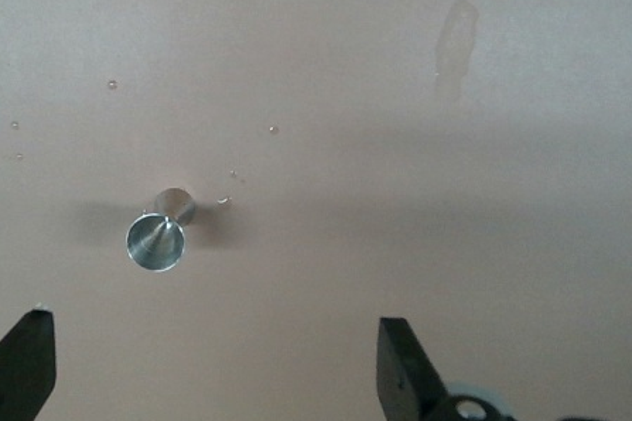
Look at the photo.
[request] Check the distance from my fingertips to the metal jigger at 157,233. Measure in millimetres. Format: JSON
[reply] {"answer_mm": 296}
